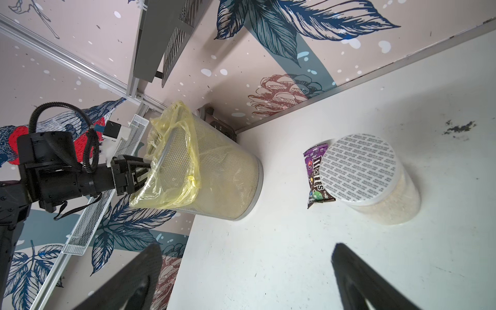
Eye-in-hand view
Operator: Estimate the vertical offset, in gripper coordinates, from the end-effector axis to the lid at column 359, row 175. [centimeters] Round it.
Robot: In the tool frame, the vertical correction needed to align with the lid at column 359, row 175 is 2 cm down.
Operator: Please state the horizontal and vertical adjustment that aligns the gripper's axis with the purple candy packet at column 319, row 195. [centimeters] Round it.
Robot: Go 14 cm to the right and 13 cm down.
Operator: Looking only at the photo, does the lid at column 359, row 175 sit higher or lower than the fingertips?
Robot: The lid at column 359, row 175 is higher in the photo.
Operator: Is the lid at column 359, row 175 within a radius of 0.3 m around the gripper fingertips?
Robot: Yes.
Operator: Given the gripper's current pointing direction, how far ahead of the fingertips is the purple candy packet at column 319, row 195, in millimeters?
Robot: Still 206 mm.
